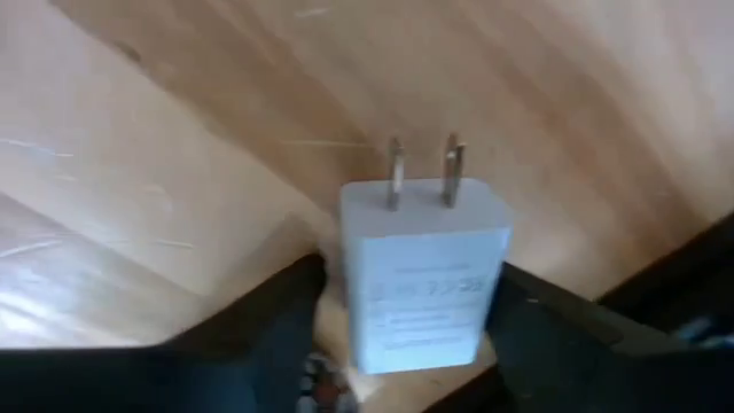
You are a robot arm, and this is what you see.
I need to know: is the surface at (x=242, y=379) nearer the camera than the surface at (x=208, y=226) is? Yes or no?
yes
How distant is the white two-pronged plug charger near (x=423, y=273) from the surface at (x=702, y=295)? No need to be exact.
4 in
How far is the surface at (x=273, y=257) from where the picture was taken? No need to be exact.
4 in
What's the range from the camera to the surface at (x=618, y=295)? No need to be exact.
5 in
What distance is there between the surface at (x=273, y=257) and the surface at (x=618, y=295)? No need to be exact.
4 in
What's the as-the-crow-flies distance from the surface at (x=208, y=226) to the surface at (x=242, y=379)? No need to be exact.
2 in
